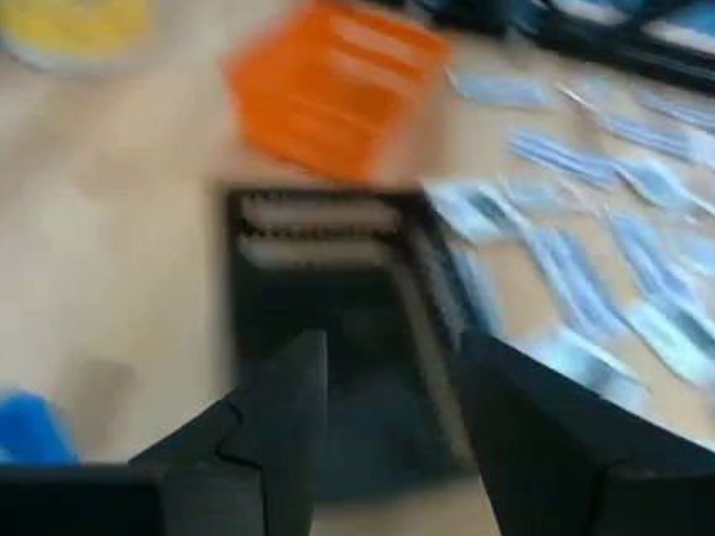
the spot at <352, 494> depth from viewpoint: 23.1 centimeters
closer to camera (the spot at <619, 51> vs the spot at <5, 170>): the spot at <5, 170>
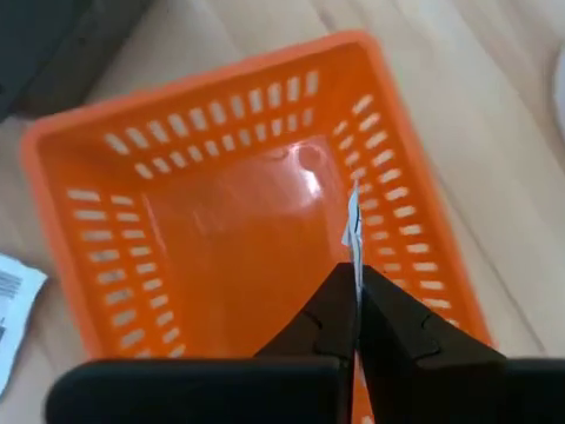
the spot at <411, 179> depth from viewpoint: 11.6 centimeters
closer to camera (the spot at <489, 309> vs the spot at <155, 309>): the spot at <155, 309>
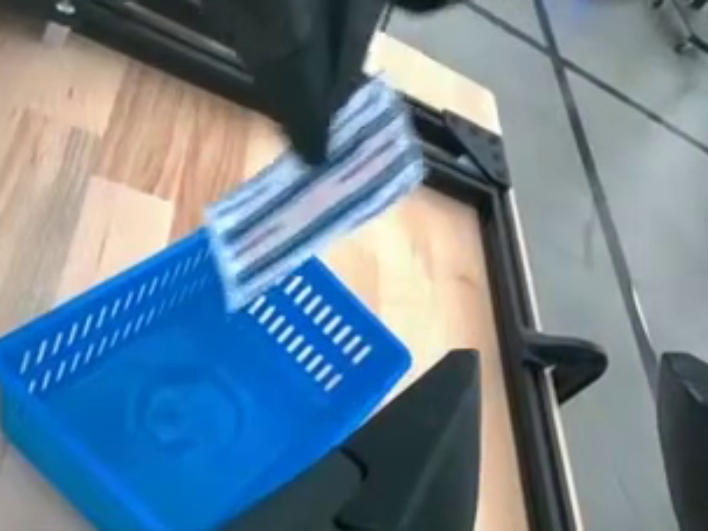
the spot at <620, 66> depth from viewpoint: 340.4 centimeters
